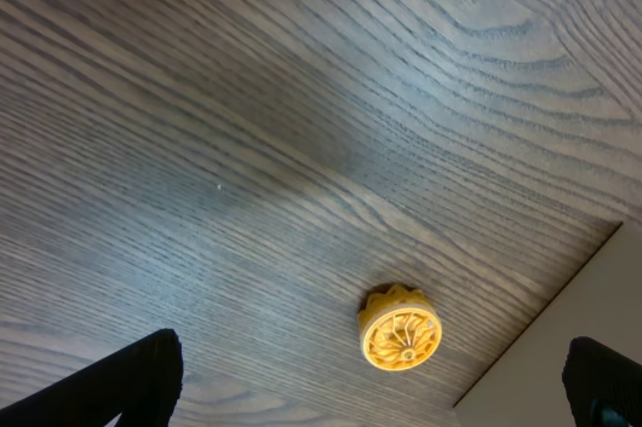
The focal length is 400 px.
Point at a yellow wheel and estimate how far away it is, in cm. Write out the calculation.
Location: (400, 325)
Edges: (361, 344), (436, 311)
Size in the image = sqrt((436 - 361)^2 + (344 - 311)^2) = 82 px
True size: about 4.9 cm
Distance = focal length * true size / size in the image = 400 * 4.9 / 82 = 23.9 cm
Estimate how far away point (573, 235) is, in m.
0.26
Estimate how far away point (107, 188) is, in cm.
19.6
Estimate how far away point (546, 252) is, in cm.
26.5
